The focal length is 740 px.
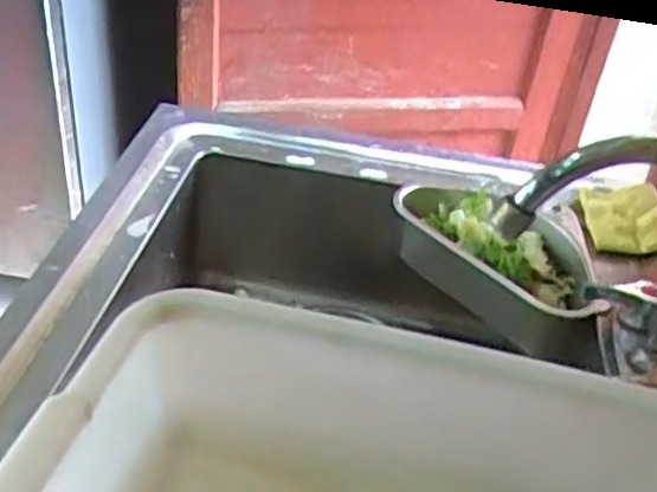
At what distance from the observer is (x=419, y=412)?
462 mm

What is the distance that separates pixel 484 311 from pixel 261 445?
36.9 centimetres

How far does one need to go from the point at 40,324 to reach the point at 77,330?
0.093 ft

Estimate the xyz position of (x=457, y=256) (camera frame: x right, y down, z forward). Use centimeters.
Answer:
(12.6, 1.0, 73.6)

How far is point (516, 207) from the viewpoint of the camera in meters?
0.46

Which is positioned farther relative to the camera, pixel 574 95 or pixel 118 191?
pixel 574 95

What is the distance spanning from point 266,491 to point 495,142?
1333mm

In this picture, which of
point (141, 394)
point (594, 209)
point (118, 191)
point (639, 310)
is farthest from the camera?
point (594, 209)

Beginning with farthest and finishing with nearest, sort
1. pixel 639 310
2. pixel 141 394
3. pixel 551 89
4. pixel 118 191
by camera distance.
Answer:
pixel 551 89 > pixel 118 191 > pixel 639 310 > pixel 141 394

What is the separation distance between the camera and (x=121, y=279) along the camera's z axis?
0.61 metres

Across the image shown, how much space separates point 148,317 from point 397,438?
6.73 inches

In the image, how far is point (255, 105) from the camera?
1390 mm

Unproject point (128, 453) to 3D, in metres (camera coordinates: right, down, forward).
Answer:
(-0.120, 0.125, 0.439)

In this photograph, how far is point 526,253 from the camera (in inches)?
28.24

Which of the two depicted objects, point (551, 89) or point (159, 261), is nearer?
point (159, 261)

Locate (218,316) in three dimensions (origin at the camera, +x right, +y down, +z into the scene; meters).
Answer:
(-0.068, 0.043, 0.454)

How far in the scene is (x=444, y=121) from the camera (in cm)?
156.3

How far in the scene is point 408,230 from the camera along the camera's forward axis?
2.463 feet

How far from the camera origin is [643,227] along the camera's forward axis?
72.7 cm

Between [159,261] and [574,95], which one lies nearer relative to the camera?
[159,261]

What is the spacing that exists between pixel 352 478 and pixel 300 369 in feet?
0.24

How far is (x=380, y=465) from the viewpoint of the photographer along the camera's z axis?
0.46 meters

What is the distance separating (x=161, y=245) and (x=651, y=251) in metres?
0.47
